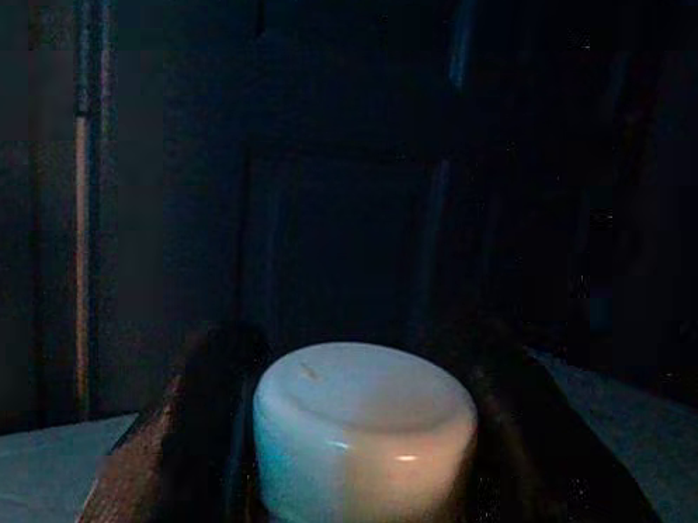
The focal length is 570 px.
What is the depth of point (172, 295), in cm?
42.9
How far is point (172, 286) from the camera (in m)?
0.428
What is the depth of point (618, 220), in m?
0.825
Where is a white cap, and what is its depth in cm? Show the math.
Pixel: (363, 439)
Endpoints: (256, 471), (466, 471)
Apparent span = 466 - 256 = 210 px
Actual span ≈ 2.5 cm
Distance = focal length * actual span / apparent span = 570 * 2.5 / 210 = 6.8 cm
